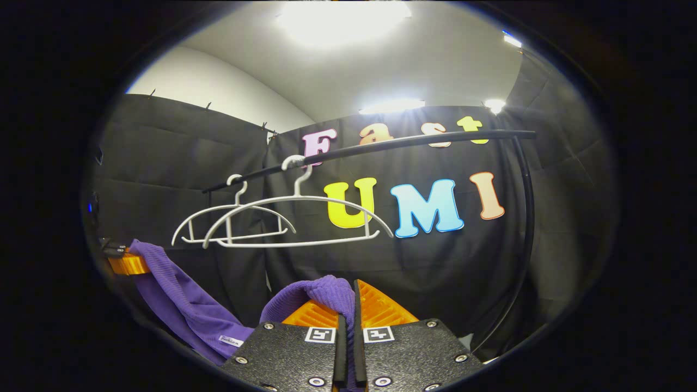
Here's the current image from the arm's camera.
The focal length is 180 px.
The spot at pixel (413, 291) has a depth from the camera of 72.5 cm.
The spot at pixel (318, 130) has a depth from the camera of 126.0 cm.
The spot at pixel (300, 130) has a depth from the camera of 131.8 cm.
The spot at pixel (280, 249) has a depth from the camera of 109.4 cm.
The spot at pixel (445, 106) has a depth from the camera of 101.5 cm.
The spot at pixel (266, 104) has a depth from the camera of 163.5 cm.
